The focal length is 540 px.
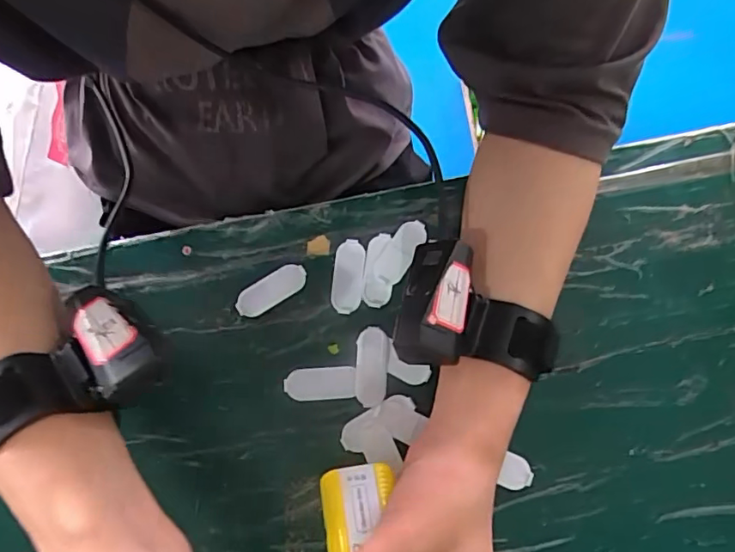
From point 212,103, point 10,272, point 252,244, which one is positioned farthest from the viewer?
point 212,103

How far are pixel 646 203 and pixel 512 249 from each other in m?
0.13

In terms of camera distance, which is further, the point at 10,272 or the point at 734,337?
the point at 734,337

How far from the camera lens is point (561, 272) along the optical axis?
312mm

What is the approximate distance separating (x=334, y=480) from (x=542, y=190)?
20.2cm

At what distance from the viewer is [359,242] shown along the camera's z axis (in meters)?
0.37

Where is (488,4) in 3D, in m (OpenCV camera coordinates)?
(0.069, -0.155, 0.310)

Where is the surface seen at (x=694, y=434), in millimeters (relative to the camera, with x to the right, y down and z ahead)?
(202, 98, 341)

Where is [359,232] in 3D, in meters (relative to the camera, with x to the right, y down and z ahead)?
(-0.006, -0.030, 0.374)

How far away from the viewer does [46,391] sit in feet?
0.79

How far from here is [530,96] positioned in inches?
12.57

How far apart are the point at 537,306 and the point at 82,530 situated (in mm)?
243

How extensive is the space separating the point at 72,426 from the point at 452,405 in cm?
19.0

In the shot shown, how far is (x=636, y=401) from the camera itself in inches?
13.66

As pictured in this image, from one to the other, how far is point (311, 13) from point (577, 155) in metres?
0.19

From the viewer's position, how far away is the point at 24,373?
0.785 ft

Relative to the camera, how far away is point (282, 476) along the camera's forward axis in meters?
0.34

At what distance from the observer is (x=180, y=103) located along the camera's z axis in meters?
0.45

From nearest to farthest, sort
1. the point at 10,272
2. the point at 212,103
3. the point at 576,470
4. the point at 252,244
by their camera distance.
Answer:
the point at 10,272, the point at 576,470, the point at 252,244, the point at 212,103

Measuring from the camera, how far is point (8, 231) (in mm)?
305

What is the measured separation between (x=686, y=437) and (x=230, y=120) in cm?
40.4

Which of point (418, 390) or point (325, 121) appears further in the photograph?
point (325, 121)
